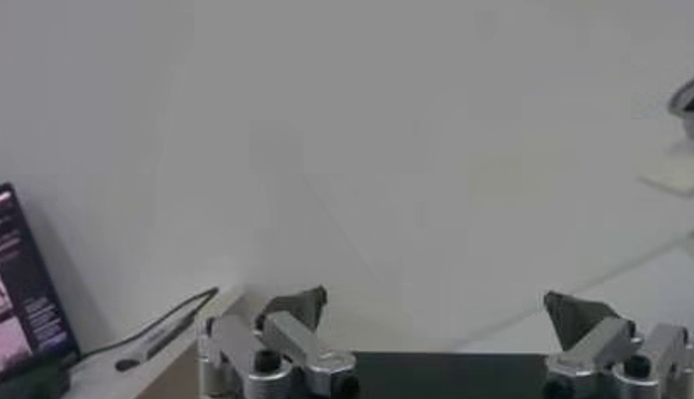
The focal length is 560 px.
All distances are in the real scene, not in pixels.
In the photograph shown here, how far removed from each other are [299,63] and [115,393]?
41.2 centimetres

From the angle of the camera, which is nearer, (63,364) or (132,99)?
(132,99)

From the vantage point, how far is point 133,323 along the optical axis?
0.827 m

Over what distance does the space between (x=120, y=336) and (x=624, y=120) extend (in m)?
0.735

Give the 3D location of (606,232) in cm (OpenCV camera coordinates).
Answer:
(32.7, 4.3, 67.7)

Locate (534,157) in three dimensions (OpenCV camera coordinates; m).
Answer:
(0.234, -0.052, 0.677)

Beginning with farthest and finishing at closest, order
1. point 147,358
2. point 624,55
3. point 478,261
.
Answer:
point 478,261 > point 624,55 > point 147,358

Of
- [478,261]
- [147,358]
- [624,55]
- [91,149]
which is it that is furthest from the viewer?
[91,149]

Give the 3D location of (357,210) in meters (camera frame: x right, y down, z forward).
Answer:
(0.015, 0.014, 0.735)

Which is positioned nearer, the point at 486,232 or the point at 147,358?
the point at 147,358

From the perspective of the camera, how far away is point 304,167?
738 mm

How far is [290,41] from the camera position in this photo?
71.0 centimetres

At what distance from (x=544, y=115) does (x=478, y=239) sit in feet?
0.584

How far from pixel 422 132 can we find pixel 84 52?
0.456 m

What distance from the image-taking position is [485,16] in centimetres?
65.6

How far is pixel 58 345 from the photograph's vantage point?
828 mm

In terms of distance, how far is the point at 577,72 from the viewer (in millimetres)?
647

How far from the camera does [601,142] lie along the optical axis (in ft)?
2.154

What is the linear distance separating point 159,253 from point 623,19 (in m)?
0.671

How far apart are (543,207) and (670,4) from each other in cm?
28.7

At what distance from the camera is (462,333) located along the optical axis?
29.07 inches

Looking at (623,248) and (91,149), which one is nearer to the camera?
(623,248)

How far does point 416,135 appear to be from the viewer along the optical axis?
2.300 feet
